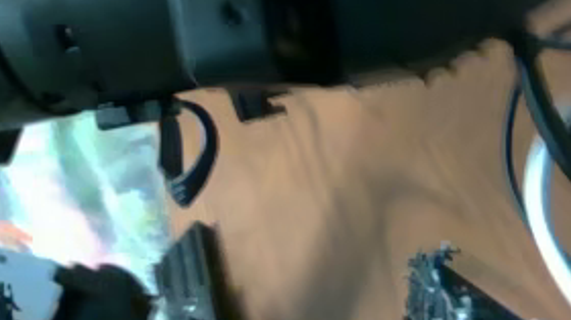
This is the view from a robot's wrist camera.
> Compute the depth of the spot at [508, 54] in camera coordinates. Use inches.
19.5 inches
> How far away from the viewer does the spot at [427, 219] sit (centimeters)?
47.0 centimeters
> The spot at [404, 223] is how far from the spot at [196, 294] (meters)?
0.199 meters
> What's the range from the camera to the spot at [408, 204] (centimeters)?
49.0 centimeters
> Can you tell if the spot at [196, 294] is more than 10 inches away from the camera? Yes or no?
yes
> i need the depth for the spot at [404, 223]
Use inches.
19.0 inches
